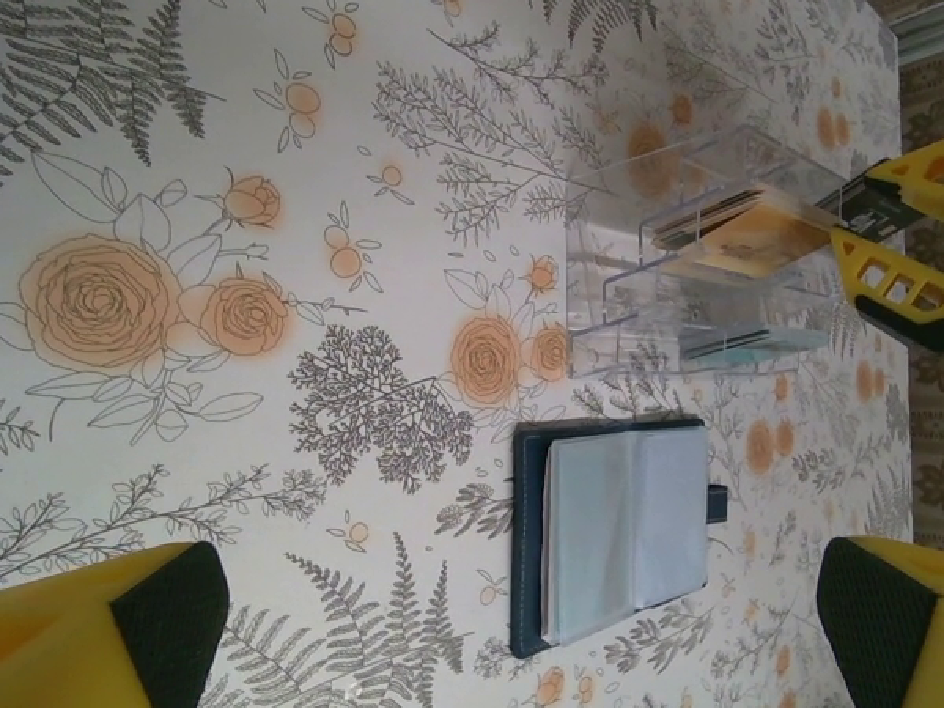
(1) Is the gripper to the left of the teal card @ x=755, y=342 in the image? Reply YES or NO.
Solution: YES
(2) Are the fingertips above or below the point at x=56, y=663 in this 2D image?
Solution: above
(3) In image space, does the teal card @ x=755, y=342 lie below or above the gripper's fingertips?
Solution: above
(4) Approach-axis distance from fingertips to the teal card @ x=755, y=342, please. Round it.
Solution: 24 centimeters
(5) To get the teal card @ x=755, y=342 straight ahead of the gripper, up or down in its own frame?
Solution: down
